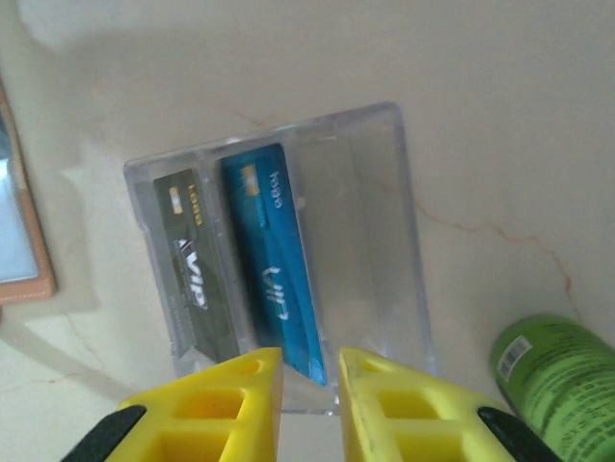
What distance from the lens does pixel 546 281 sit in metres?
0.172

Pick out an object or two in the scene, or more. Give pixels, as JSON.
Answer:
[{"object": "clear box", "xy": [380, 240]}]

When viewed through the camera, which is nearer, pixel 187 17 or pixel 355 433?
pixel 355 433

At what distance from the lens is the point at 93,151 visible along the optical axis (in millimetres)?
187

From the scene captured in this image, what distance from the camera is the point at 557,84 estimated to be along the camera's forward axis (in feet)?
0.513

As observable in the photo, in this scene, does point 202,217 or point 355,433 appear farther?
point 202,217

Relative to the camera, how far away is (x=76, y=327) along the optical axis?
20.7cm

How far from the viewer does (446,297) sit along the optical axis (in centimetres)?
17.9

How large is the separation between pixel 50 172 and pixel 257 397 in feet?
0.607

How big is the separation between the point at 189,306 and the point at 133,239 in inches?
1.88

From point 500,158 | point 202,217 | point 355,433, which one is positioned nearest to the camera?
point 355,433

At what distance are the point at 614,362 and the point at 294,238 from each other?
0.121 meters

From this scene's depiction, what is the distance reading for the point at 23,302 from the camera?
0.667 feet

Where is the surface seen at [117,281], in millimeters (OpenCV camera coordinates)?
(-101, 26, 199)

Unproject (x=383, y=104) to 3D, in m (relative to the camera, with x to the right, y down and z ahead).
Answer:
(0.033, -0.056, 0.167)

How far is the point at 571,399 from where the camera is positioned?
12.6 centimetres

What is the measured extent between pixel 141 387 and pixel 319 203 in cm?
14.4

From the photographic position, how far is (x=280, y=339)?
0.494ft
